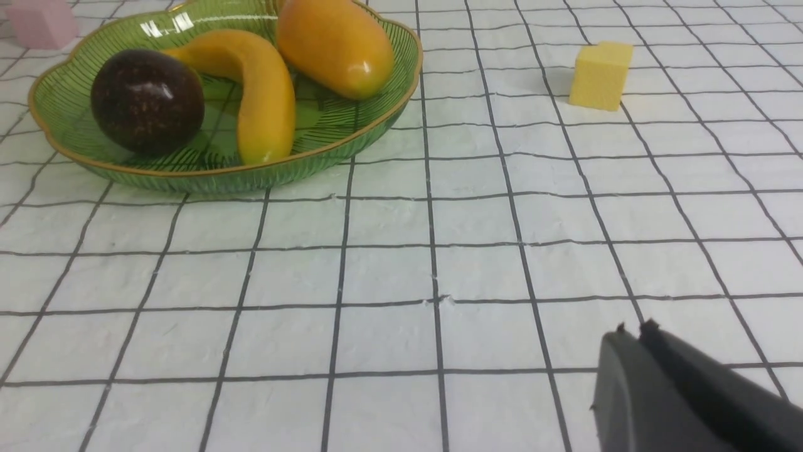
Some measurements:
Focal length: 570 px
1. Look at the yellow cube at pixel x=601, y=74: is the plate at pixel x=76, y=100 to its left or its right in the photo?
left
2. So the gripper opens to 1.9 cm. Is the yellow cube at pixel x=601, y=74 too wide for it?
yes
